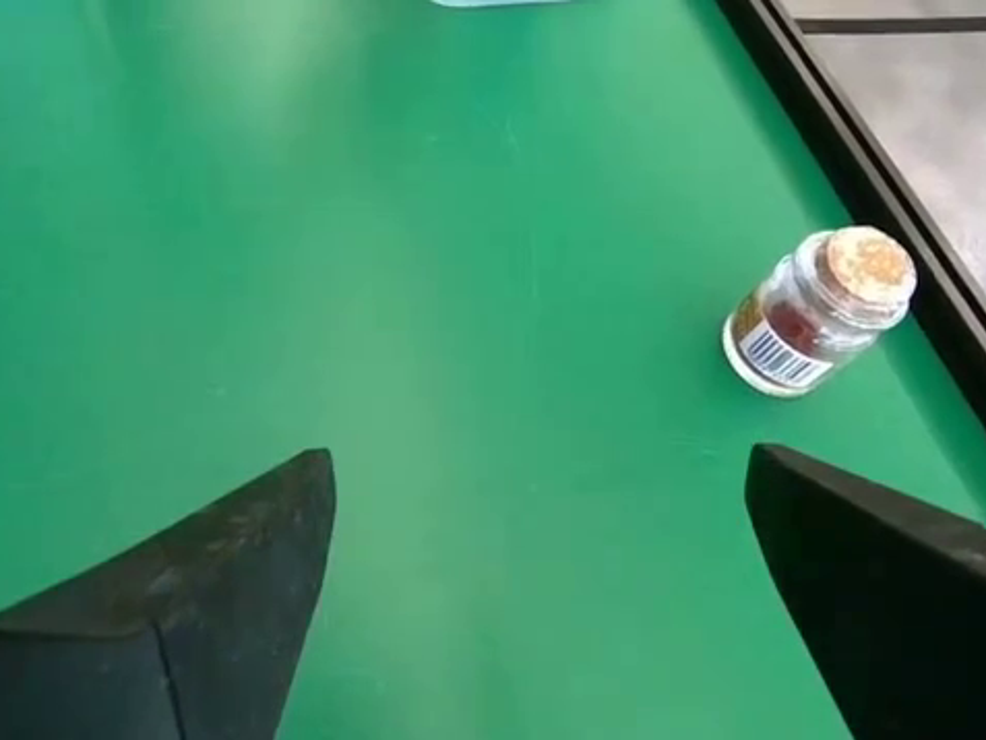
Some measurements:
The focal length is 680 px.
How far away does the tan lid at <869, 261> sit from the point where this was shot? Looking through the camera, the tan lid at <869, 261> is about 0.210 metres away.
How broad is the tan lid at <869, 261>? The tan lid at <869, 261> is approximately 0.029 metres in width.
Can the hand, opened 0.02 metres, get around the small tan-lidded jar at <832, 298>? Answer yes or no. no
How long is the small tan-lidded jar at <832, 298> physically? The longest side of the small tan-lidded jar at <832, 298> is approximately 0.064 metres.
